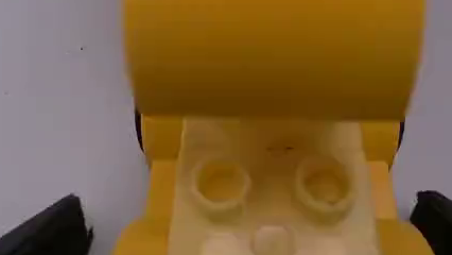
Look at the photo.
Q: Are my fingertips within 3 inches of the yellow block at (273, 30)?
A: Yes.
